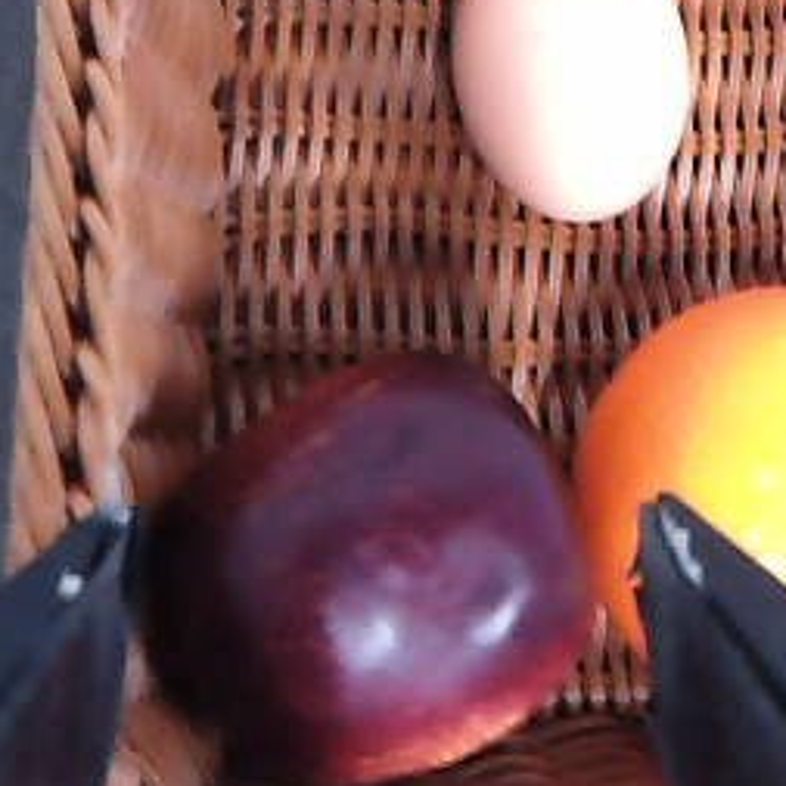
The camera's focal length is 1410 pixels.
Prompt: Suppose a robot must pull the basket at (262,206), not push it, so it lines up with the image centre. Which side of the basket at (262,206) should the gripper hold, left or right? Format: JSON
Response: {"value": "right"}

Prompt: A person stands in front of the camera, facing it. Which of their hands, left or right, is farther from the egg at (566,20)? Format: JSON
Response: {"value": "right"}

Prompt: Suppose the egg at (566,20) slid a tiny bit left within the picture. Would its on-screen distance from the dark red apple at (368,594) grow? Format: JSON
Response: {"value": "no"}

